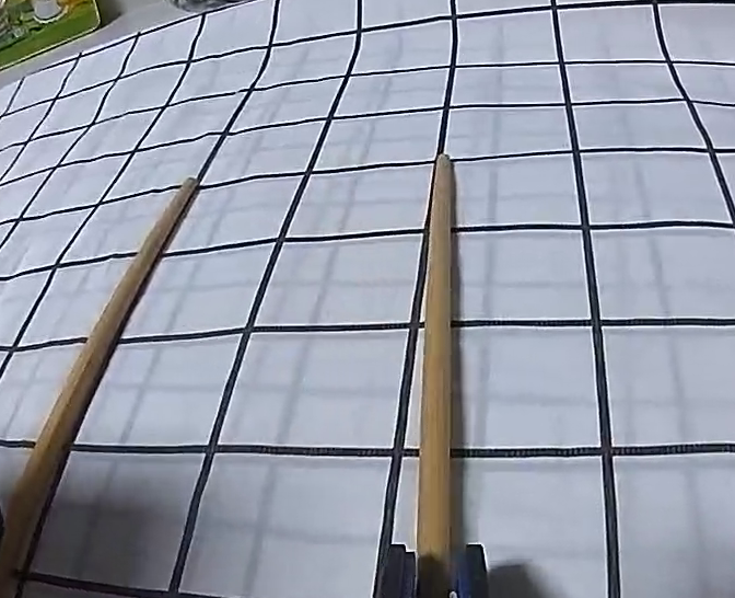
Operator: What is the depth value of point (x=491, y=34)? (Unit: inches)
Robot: It's 11.5in away.
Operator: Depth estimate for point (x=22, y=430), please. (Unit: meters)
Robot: The depth is 0.181m.
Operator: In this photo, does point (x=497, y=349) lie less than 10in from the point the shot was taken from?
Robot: yes
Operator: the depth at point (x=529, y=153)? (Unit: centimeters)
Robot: The camera is 22.3cm from point (x=529, y=153).
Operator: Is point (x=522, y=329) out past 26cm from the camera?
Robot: no
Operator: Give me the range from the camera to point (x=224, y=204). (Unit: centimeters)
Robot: Approximately 23.9cm.
